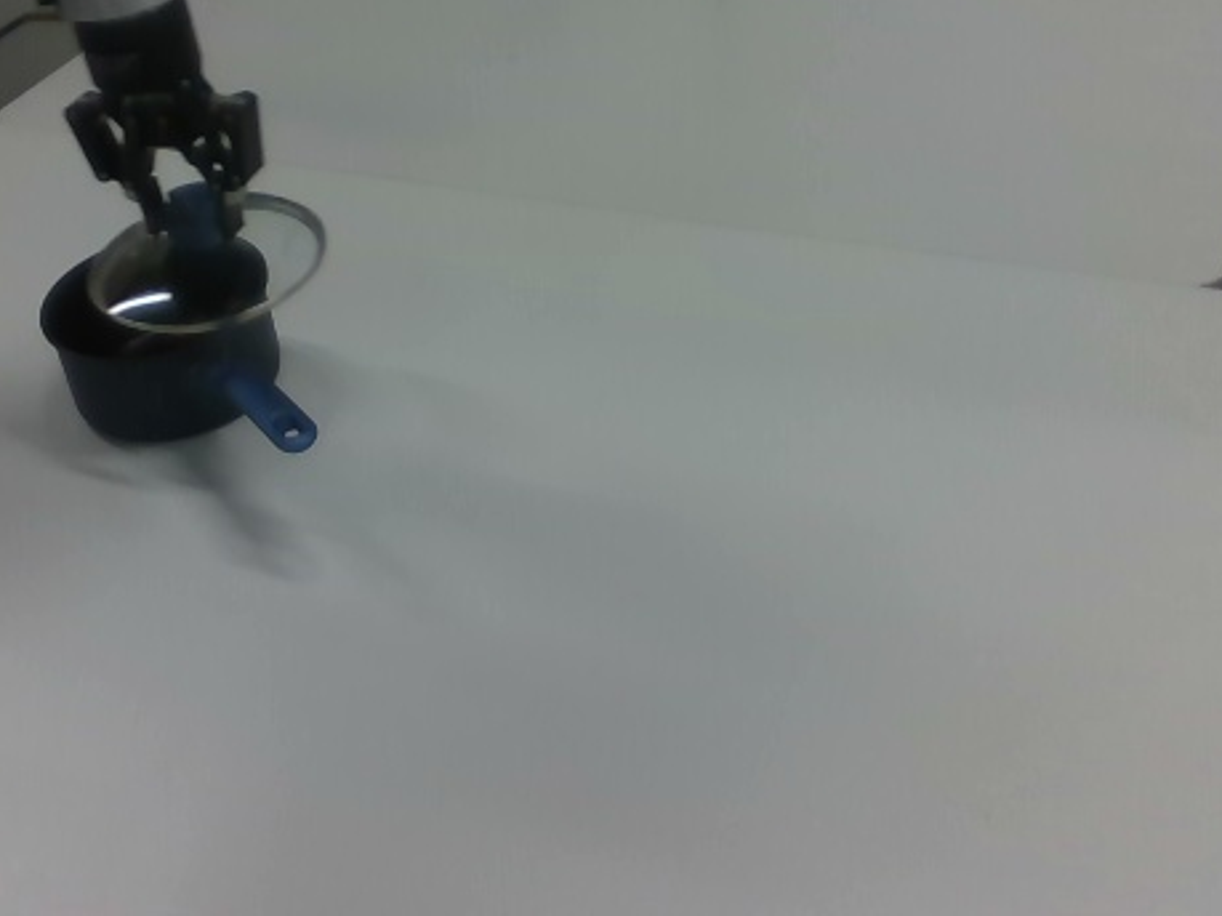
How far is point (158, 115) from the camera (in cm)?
107.1
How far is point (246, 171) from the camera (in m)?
1.084
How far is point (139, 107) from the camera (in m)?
1.084
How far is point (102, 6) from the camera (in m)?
1.009
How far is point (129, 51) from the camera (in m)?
1.032
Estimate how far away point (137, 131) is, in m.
1.088
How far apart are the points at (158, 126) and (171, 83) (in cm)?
3.2
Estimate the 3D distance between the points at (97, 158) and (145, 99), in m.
0.070
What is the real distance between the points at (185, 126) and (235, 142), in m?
0.038
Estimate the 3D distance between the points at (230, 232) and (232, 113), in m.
0.099
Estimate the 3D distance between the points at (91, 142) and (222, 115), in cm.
11.4
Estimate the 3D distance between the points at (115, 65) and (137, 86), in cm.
1.9
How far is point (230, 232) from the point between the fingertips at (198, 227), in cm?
3.6
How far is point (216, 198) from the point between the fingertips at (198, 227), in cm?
4.6
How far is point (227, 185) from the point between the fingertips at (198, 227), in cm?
5.7
